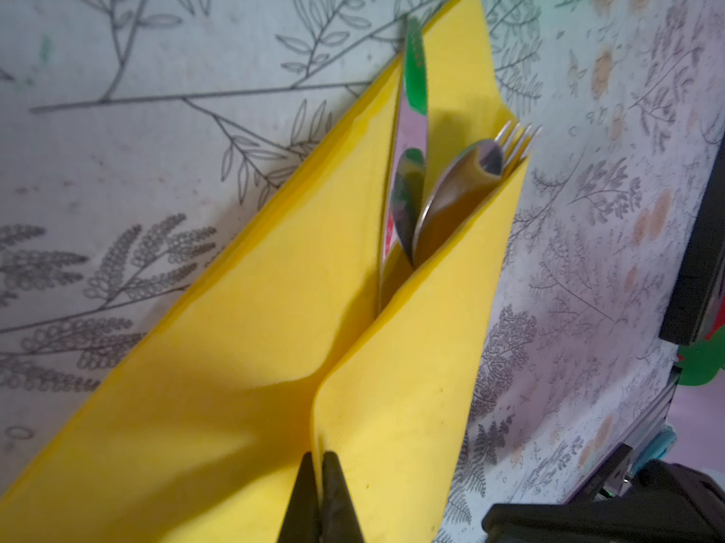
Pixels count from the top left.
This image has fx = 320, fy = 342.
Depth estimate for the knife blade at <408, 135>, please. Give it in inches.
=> 3.9 inches
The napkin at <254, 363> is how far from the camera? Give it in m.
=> 0.079 meters
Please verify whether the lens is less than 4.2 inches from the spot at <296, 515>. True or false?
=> True
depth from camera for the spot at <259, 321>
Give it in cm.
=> 7.8 centimeters
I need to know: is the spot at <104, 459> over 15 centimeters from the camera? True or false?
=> False
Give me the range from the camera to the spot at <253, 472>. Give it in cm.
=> 8.6 centimeters
